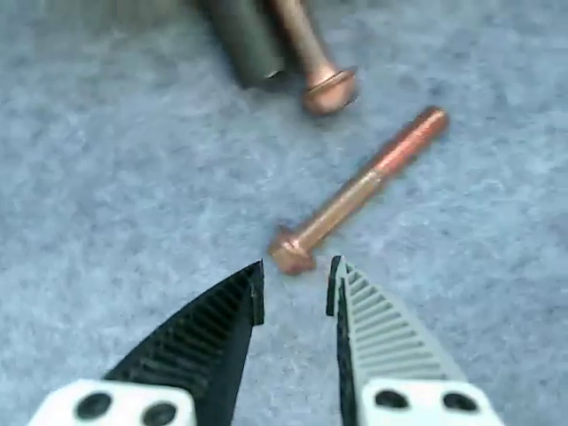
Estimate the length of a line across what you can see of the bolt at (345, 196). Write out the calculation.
Real span ≈ 7.7 cm
Opposite edges: (278, 267), (432, 106)
Span in the image = sqrt((432 - 278)^2 + (267 - 106)^2) = 223 px
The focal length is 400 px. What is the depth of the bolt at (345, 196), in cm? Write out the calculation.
Distance = focal length * real span / span in the image = 400 * 7.7 / 223 = 13.8 cm
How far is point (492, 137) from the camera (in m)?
0.135
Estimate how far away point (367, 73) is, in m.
0.129
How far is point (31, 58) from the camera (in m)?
0.129
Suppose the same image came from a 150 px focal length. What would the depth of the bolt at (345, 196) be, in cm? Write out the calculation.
Distance = focal length * real span / span in the image = 150 * 7.7 / 223 = 5.2 cm
